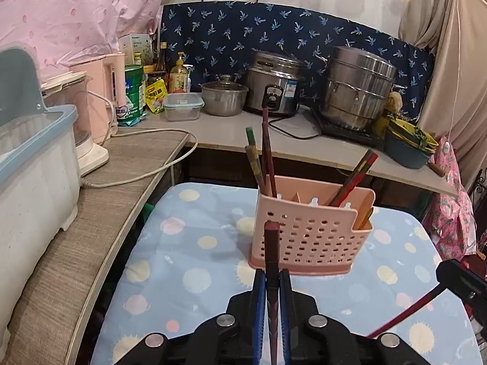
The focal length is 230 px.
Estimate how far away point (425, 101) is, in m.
0.947
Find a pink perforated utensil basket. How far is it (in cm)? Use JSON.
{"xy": [320, 241], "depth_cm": 34.3}
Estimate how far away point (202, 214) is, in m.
0.462
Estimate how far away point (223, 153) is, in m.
0.780
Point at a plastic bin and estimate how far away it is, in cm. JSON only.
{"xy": [179, 106], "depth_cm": 68.3}
